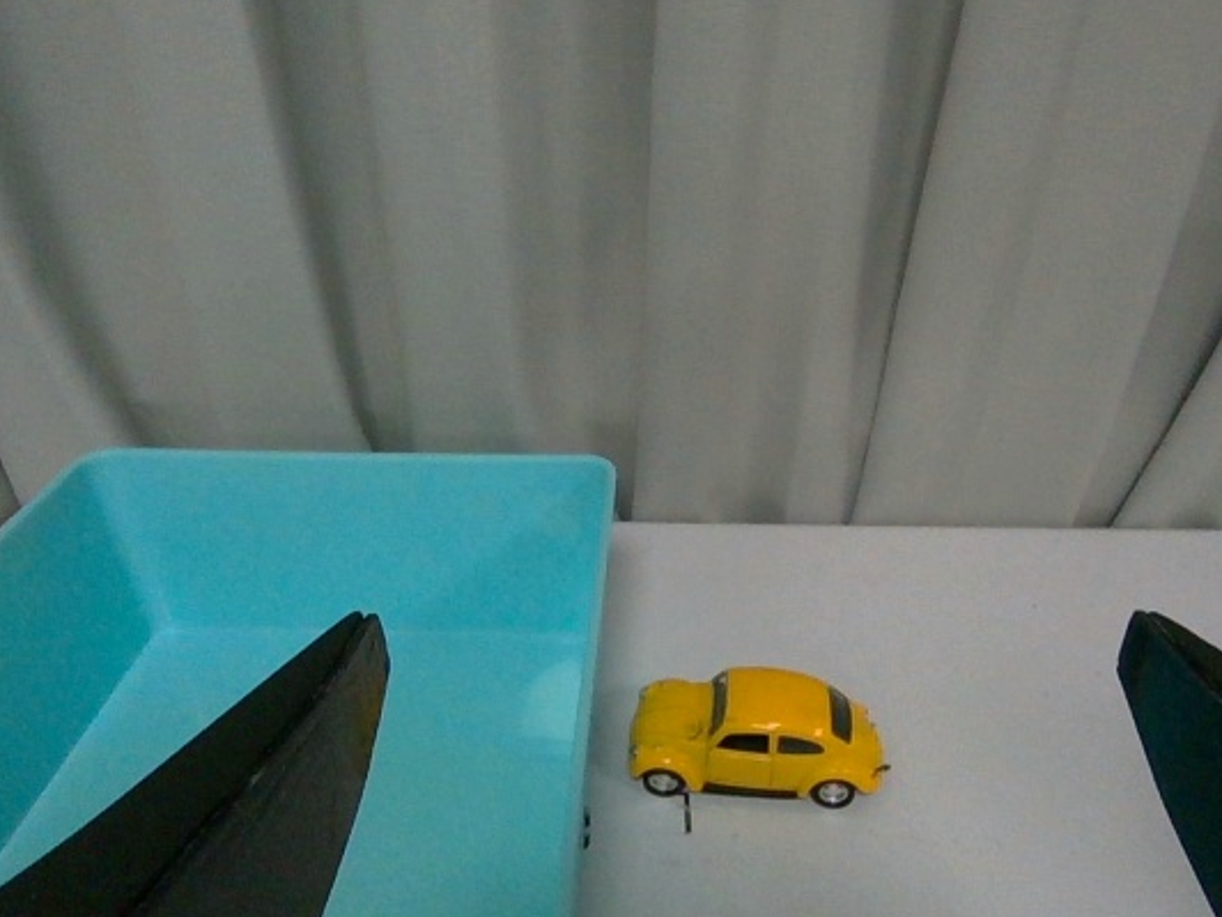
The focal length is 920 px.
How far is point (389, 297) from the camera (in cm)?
46.7
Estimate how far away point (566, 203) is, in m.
0.431
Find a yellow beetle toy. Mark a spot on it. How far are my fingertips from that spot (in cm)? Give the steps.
Where the fingertips would meet: at (736, 620), depth ≈ 10.2 cm
Yellow beetle toy: at (756, 731), depth ≈ 36.4 cm
Ahead = object depth - fingertip depth = 36.4 - 10.2 = 26.2 cm
Right of the fingertips ≈ 3.1 cm
Down from the fingertips ≈ 10.0 cm
Distance = sqrt(ahead^2 + right^2 + down^2) = sqrt(26.2^2 + 3.1^2 + 10.0^2) = 28.2 cm
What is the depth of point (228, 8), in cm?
37.6
